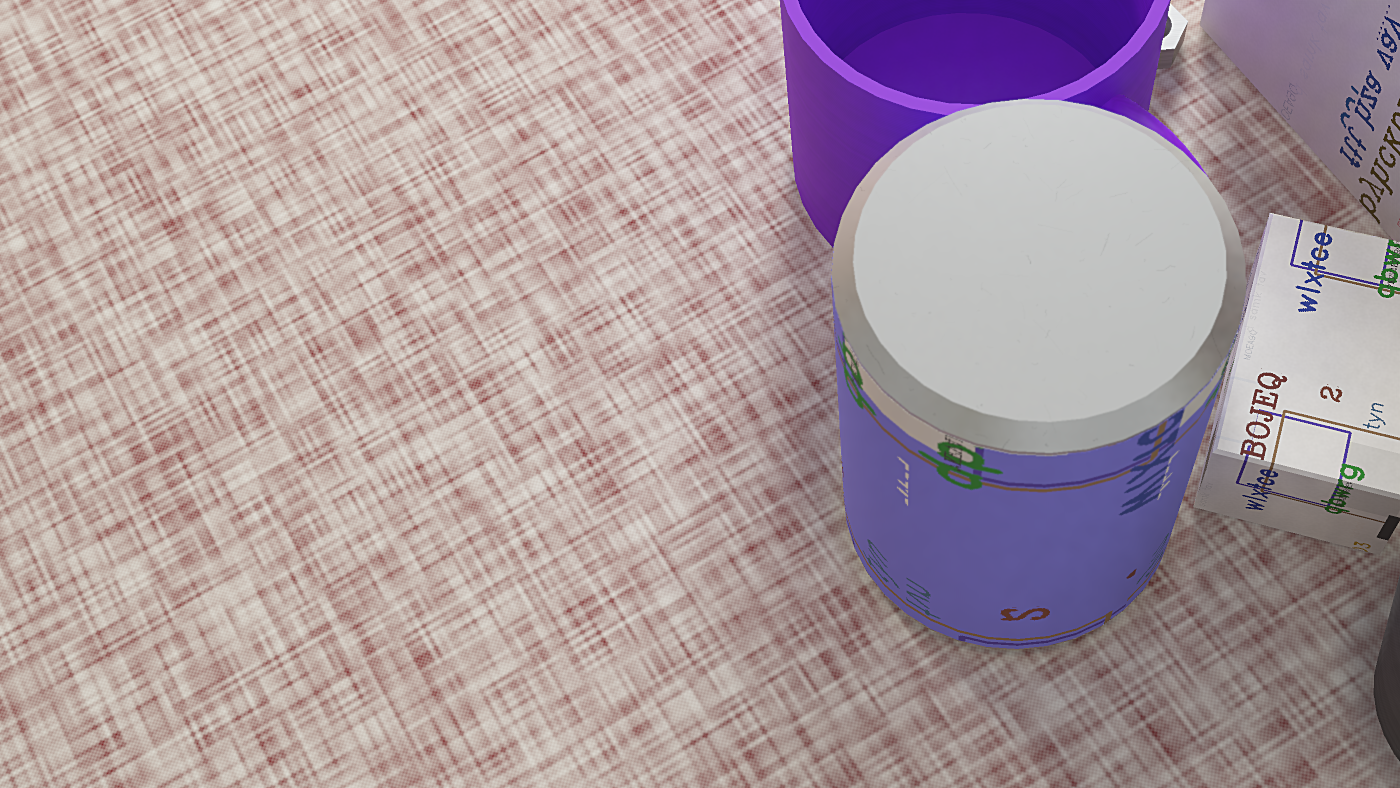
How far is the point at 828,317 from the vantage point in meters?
0.469

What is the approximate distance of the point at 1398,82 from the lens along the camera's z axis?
42.9cm

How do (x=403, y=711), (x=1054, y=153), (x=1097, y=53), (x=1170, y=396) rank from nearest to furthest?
(x=1170, y=396), (x=1054, y=153), (x=403, y=711), (x=1097, y=53)

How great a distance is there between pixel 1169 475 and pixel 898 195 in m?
0.074

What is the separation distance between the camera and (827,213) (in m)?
0.466

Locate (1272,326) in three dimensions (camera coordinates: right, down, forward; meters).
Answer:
(0.126, -0.015, 0.423)

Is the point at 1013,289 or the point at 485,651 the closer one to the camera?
the point at 1013,289

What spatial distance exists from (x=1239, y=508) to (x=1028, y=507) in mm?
98

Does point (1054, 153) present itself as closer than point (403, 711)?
Yes

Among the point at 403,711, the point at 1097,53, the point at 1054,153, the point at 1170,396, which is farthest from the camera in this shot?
the point at 1097,53

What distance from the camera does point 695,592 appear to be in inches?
17.33

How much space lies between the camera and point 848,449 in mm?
392

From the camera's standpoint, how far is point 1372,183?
0.460m

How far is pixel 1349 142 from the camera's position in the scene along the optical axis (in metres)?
0.460

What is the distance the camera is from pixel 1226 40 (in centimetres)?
48.9

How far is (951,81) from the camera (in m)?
0.492

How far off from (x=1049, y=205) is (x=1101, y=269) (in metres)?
0.016

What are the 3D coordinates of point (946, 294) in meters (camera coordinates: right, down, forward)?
(0.044, -0.018, 0.344)

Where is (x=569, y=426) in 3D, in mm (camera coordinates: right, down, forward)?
(-31, 8, 462)

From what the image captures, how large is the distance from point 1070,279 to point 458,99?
218 mm

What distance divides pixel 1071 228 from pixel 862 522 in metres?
0.092

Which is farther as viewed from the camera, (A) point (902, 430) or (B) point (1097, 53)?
(B) point (1097, 53)

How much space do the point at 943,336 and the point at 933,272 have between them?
0.043ft
